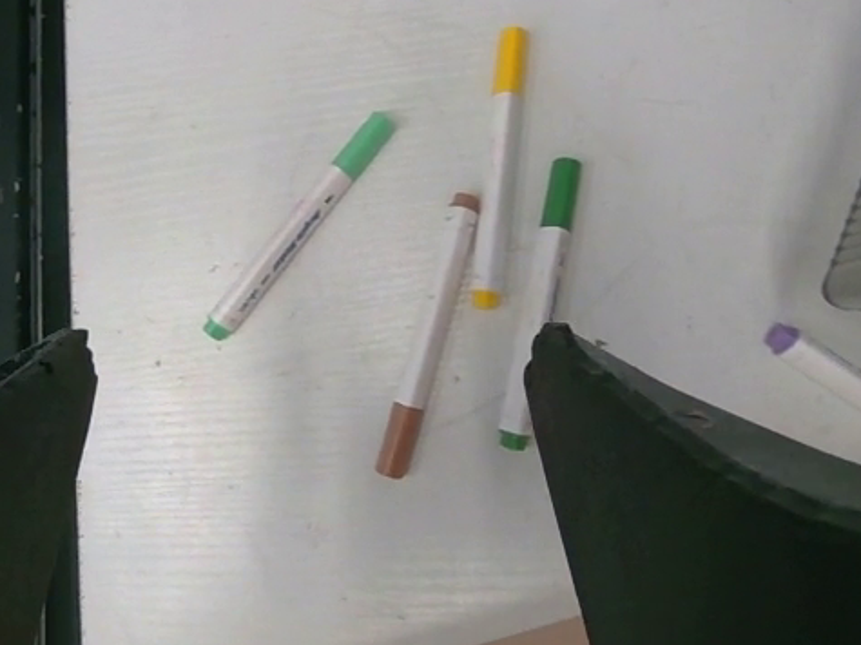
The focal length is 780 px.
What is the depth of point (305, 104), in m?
0.36
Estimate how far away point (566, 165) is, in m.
0.33
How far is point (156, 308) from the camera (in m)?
0.36
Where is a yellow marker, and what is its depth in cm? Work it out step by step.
Location: (488, 267)
Edge pixels: (485, 309), (512, 27)
Size in the image = √((512 − 485)² + (309 − 27)²) = 283 px
Real size ≈ 12.3 cm
Depth = focal length × real size / size in the image = 780 × 12.3 / 283 = 33.9 cm
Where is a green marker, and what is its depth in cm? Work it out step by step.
Location: (553, 240)
Edge pixels: (510, 450), (567, 158)
Size in the image = √((567 − 510)² + (450 − 158)²) = 298 px
Real size ≈ 12.3 cm
Depth = focal length × real size / size in the image = 780 × 12.3 / 298 = 32.2 cm
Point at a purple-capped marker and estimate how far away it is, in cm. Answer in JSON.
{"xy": [814, 361], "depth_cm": 30.3}
